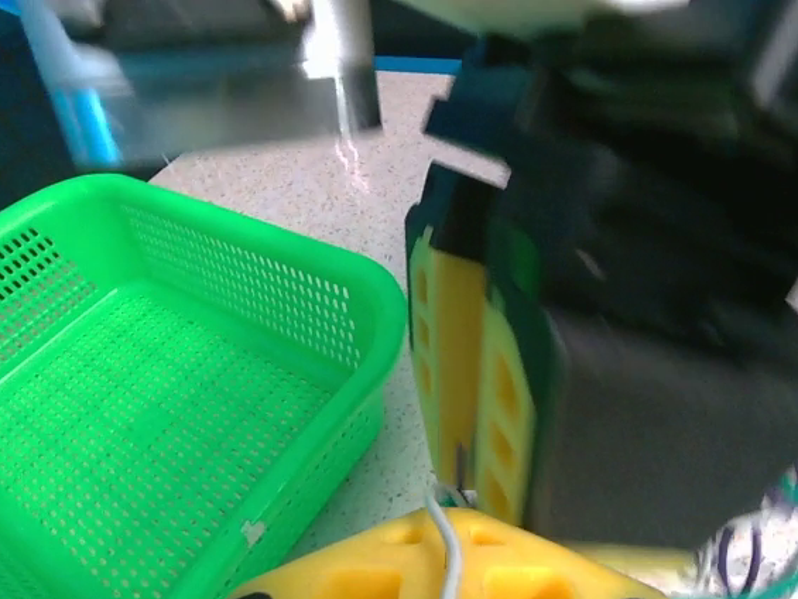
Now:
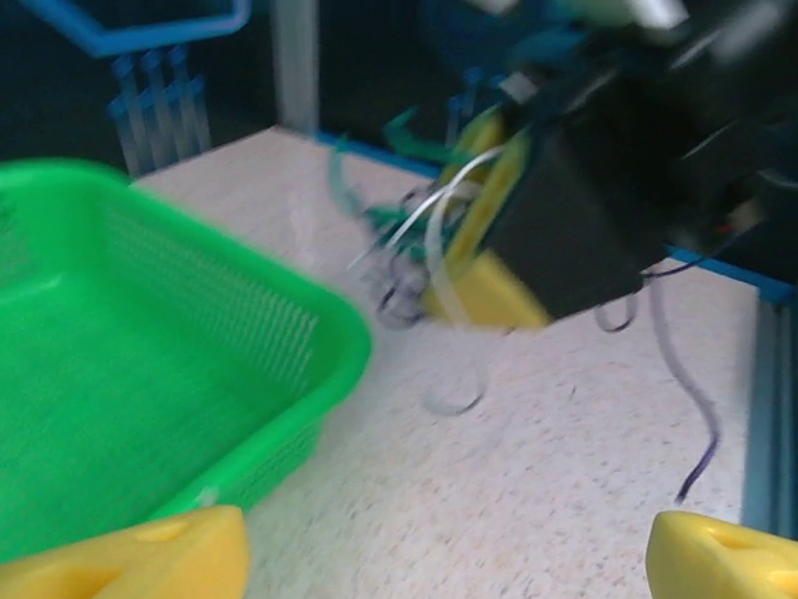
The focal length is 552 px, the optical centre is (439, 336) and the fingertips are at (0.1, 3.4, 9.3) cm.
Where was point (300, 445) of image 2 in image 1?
[365, 420]
